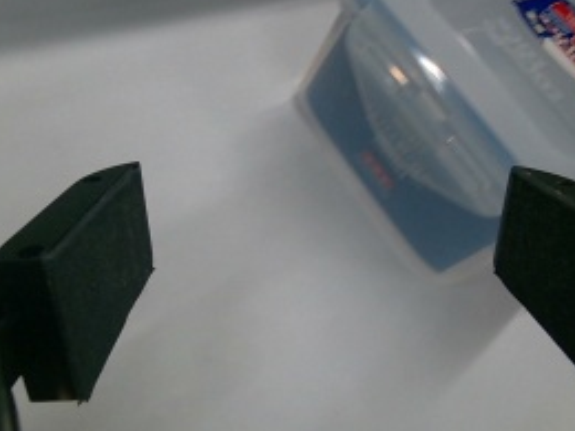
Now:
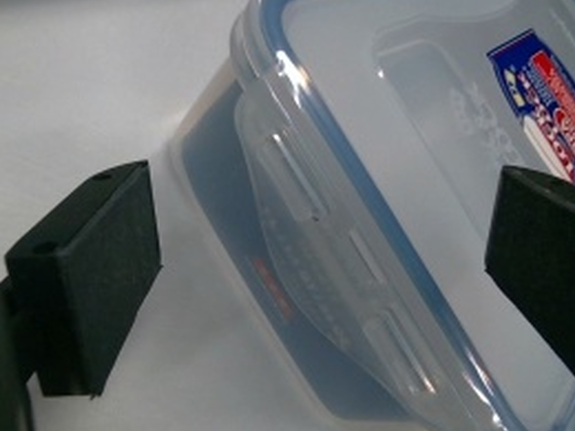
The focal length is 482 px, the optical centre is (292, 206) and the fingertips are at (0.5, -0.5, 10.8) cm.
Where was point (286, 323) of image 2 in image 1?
[389, 195]
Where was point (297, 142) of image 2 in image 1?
[386, 45]
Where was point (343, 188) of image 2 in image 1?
[416, 65]
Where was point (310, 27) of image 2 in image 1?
out of view
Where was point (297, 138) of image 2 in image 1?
[385, 43]
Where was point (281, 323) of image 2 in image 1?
[385, 197]
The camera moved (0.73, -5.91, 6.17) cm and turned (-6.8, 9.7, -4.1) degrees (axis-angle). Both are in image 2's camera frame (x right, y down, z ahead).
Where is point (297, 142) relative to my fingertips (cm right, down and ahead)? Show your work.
Same point in image 1: (386, 45)
Lens distortion: small
Corrected for the turn = (386, 45) rotated by (6.8, -9.7, 4.1) degrees = (319, -13)
Disparity in y = -13 - 142 = -155 px
Pixels from centre = -13 - 206 = -219 px
Depth = (focal length × move down - pixels from centre × move ahead) / disparity = (482 × (-5.91) - (-219) × 6.17) / (-155) = (-2848.62 - (-1351.23)) / (-155) = -1497.39 / (-155) = 9.7 cm
Right of the camera = (x - centre x) × depth / focal length = (297 - 292) × 9.7 / 482 = 0.1 cm
Down from the camera = (y - centre y) × depth / focal length = (142 - 206) × 9.7 / 482 = -1.3 cm
From the fingertips = (right, down, depth) - fingertips = (0.1, -1.3, 9.7) - (0.5, -0.5, 10.8) = (-0.4, -0.8, -1.1) cm
Between the fingers? maybe
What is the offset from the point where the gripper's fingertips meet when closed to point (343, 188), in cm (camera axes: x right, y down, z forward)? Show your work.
Same point in image 1: (416, 65)
Lens distortion: small
Corrected for the turn = (416, 65) rotated by (6.8, -9.7, 4.1) degrees = (347, 12)
Disparity in y = 12 - 188 = -176 px
Pixels from centre = 12 - 206 = -194 px
Depth = (focal length × move down - pixels from centre × move ahead) / disparity = (482 × (-5.91) - (-194) × 6.17) / (-176) = (-2848.62 - (-1196.98)) / (-176) = -1651.64 / (-176) = 9.4 cm
Right of the camera = (x - centre x) × depth / focal length = (343 - 292) × 9.4 / 482 = 1.0 cm
Down from the camera = (y - centre y) × depth / focal length = (188 - 206) × 9.4 / 482 = -0.4 cm
From the fingertips = (right, down, depth) - fingertips = (1.0, -0.4, 9.4) - (0.5, -0.5, 10.8) = (0.5, 0.1, -1.4) cm
Between the fingers? yes
